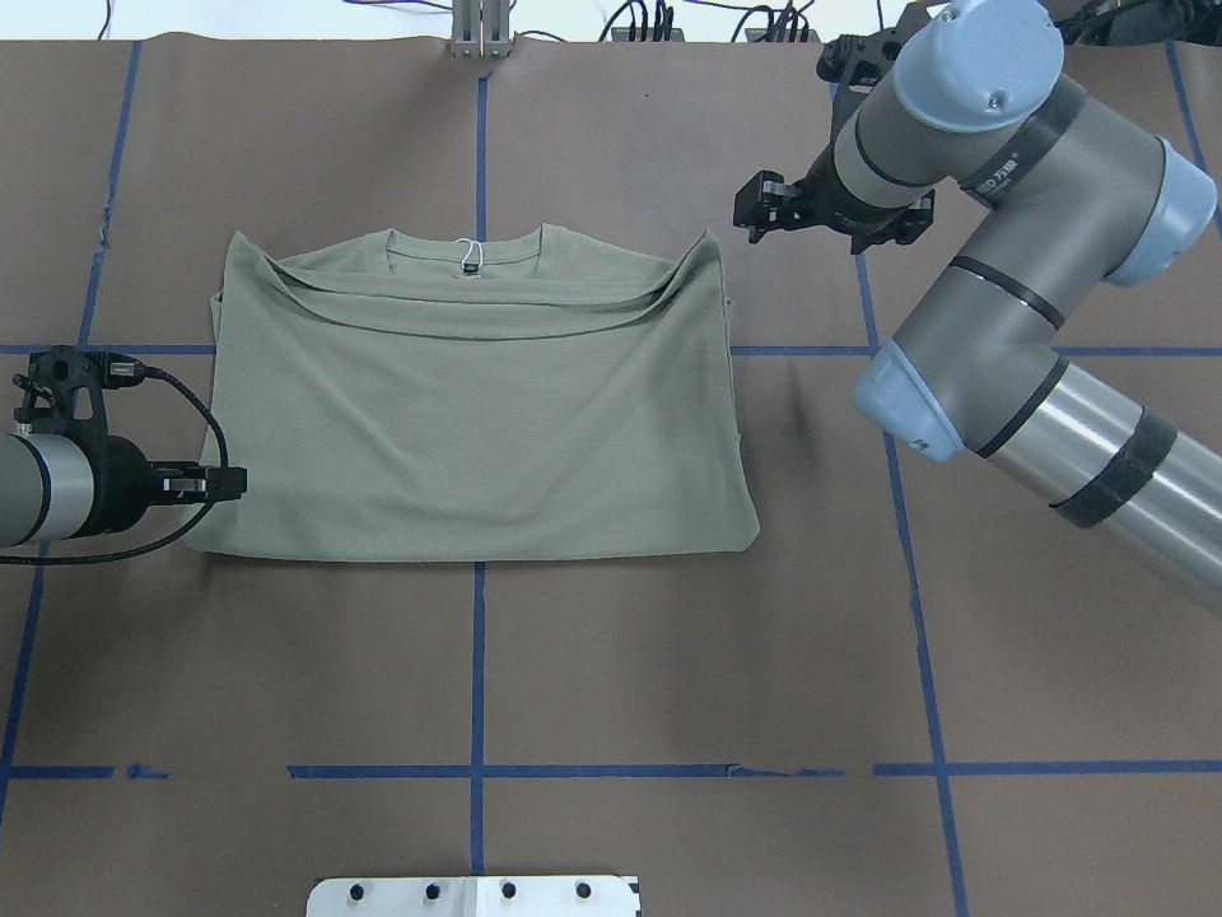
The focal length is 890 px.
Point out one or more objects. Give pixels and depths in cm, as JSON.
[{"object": "aluminium frame post", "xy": [480, 28], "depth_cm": 99.1}]
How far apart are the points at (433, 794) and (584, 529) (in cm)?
26.5
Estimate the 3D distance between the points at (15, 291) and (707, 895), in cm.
87.6
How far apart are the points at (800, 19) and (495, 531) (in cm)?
81.9
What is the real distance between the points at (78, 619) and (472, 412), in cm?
40.3
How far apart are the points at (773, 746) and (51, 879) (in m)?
0.608
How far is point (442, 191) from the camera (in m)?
0.972
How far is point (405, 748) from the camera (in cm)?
76.2
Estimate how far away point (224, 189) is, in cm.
96.9
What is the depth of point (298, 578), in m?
0.816
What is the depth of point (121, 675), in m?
0.784
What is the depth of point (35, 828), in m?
0.737
